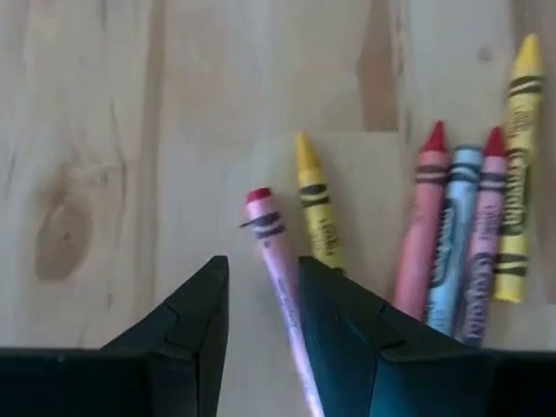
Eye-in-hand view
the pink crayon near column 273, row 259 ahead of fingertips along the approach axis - 9 millimeters
